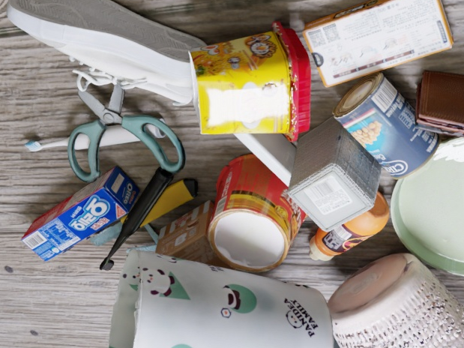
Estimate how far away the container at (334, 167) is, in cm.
85.0
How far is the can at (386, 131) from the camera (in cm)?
81.4
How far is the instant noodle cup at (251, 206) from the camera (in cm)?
92.8
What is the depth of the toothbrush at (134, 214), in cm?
101.6
